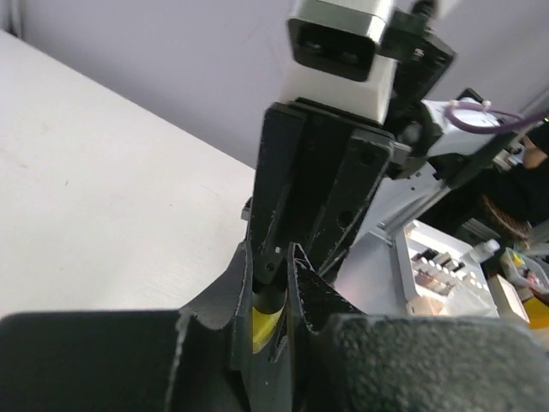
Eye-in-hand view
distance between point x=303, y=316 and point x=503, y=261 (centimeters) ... 250
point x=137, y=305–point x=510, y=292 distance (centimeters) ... 223
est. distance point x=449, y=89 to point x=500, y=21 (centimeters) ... 12
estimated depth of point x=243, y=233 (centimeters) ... 68
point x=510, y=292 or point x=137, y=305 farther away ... point x=510, y=292
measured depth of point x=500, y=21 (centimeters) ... 56
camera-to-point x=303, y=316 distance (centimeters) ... 7
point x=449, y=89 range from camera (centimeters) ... 64
